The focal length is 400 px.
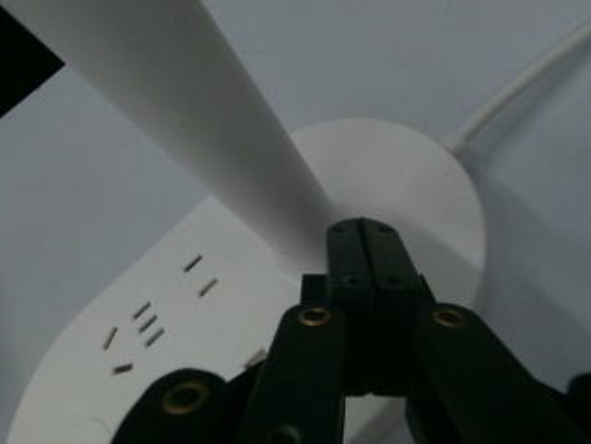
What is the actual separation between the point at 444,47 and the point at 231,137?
152 millimetres

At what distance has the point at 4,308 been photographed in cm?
22.7

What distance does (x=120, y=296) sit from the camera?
0.15 meters

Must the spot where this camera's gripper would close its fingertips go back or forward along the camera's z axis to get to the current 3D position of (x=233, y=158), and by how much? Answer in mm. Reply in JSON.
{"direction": "back", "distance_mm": 33}

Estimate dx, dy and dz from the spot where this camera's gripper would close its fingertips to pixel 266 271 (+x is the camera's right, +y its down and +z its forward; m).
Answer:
(-0.024, 0.009, 0.019)

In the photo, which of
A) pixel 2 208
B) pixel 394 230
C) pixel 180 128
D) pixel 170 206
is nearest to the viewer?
pixel 180 128

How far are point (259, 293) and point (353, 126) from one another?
67mm

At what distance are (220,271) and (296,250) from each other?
0.159ft

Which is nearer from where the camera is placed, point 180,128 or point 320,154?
point 180,128

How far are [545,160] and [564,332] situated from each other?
0.205 feet

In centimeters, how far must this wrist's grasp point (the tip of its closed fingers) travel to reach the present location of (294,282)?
2.2

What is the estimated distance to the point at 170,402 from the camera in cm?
5.4

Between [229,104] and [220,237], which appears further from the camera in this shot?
[220,237]

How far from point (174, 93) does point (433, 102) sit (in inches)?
5.43

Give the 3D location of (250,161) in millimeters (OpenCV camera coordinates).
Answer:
(-9, -12, 82)

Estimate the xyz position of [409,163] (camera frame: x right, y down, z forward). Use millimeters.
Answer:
(37, -19, 128)

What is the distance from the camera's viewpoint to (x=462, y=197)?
115 mm

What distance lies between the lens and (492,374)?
5.2cm

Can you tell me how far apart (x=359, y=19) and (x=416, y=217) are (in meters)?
0.15

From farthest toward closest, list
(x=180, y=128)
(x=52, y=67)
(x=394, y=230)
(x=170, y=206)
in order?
(x=52, y=67) > (x=170, y=206) > (x=394, y=230) > (x=180, y=128)

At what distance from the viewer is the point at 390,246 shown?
0.09 metres

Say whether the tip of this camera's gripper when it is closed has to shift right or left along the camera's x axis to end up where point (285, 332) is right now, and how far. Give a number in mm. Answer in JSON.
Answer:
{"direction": "left", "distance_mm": 16}

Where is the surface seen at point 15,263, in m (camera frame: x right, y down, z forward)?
(-0.163, 0.024, 0.241)

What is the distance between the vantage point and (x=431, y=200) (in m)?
0.12

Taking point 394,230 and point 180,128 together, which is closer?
point 180,128

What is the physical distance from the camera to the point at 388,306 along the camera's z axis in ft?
0.23

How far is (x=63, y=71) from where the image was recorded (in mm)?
339
